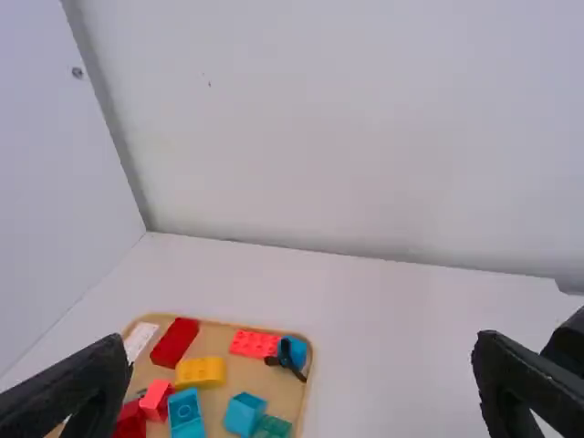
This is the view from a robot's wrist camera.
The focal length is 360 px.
### The spot at pixel [211, 270] — depth? (Unit: cm) Tell me briefly.
Roughly 60.4 centimetres from the viewpoint.

### The studded light red block located at [255, 344] — depth? (Unit: cm) Tell me briefly.
Roughly 45.9 centimetres from the viewpoint.

### The spot at pixel [208, 225] — depth? (Unit: cm) Tell me briefly.
Roughly 70.4 centimetres from the viewpoint.

### The yellow tray block located at [201, 371] — depth? (Unit: cm) Tell me briefly.
Roughly 42.0 centimetres from the viewpoint.

### The blue block located at [244, 414] — depth? (Unit: cm) Tell me briefly.
Roughly 36.6 centimetres from the viewpoint.

### The dark red block located at [175, 342] — depth? (Unit: cm) Tell me briefly.
Roughly 46.0 centimetres from the viewpoint.

### Let me know the depth of the spot at pixel [82, 153]. (Unit: cm) Tell me briefly.
Around 55.6 centimetres.

